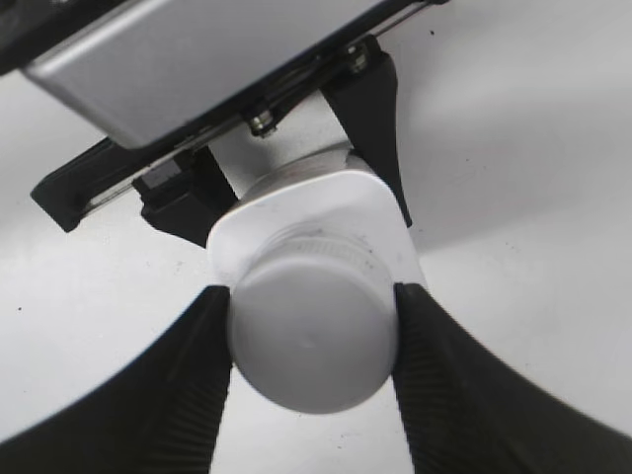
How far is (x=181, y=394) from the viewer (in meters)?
0.078

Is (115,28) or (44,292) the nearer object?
(115,28)

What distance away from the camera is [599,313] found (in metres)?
0.234

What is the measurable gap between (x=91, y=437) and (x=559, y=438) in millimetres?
60

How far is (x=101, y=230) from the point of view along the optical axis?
9.69 inches

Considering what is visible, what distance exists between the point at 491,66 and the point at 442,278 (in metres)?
0.100

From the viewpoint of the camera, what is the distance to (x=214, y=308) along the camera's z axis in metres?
0.103

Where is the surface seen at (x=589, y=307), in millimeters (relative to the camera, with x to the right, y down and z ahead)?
(129, 42, 234)

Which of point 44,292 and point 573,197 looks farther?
point 44,292

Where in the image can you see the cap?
(311, 335)

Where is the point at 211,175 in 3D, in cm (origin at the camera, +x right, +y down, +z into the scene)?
(-4.2, -1.7, 19.1)

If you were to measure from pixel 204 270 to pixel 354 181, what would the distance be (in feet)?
0.445

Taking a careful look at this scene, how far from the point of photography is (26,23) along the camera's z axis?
0.078 m

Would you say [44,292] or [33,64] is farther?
[44,292]

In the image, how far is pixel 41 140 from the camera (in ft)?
0.783

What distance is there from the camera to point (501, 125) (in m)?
0.220

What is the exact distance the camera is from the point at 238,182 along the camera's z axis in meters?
0.234

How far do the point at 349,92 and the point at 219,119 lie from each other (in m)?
0.043
